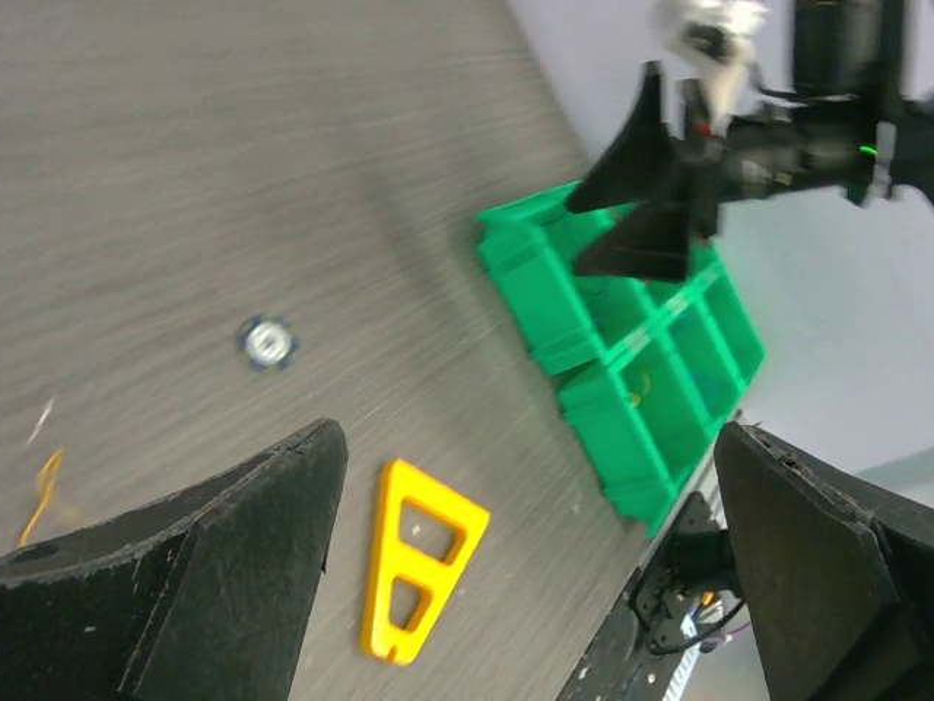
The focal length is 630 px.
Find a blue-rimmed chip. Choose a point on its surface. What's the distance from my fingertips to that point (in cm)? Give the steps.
Where the fingertips would meet: at (538, 430), depth ≈ 14.9 cm
Blue-rimmed chip: at (266, 336), depth ≈ 42.8 cm
Forward = object depth − fingertip depth = 42.8 − 14.9 = 27.9 cm
Right of the fingertips ≈ -19.1 cm
Down from the fingertips ≈ -2.9 cm
Total distance = √(forward² + right² + down²) = √(27.9² + (-19.1)² + (-2.9)²) = 33.9 cm
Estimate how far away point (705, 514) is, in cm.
75.8
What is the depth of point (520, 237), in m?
0.58
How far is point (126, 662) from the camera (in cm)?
6.8
